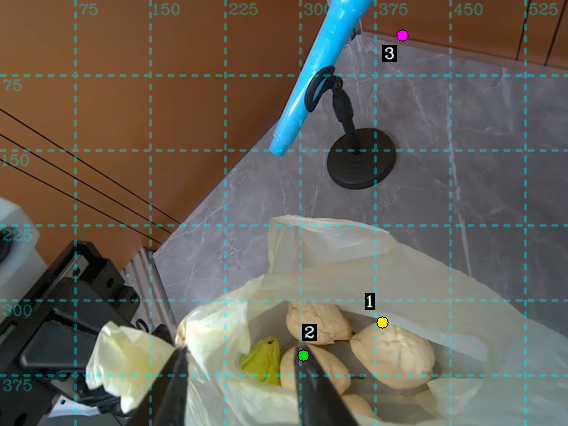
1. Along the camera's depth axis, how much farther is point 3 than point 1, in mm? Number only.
269
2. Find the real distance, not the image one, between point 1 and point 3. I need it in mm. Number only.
559
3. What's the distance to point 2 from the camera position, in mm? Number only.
91
